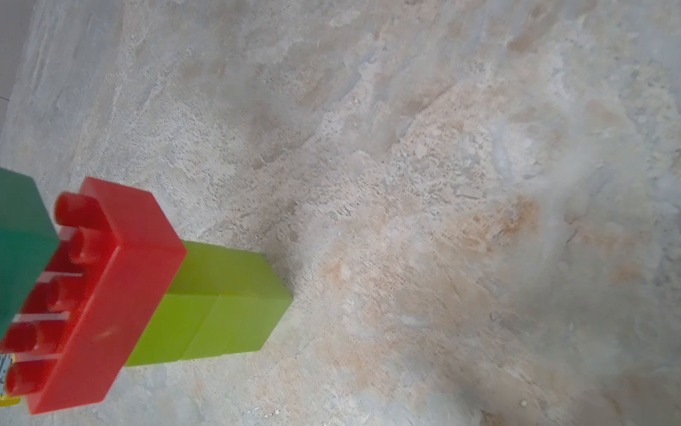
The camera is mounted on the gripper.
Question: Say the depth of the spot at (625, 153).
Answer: That's 4.0 inches.

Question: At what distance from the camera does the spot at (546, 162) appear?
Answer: Roughly 4.6 inches.

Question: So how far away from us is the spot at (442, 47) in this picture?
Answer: Roughly 5.9 inches.

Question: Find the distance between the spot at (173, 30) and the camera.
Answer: Close to 11.3 inches.

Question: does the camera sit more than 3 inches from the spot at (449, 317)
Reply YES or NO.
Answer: YES.

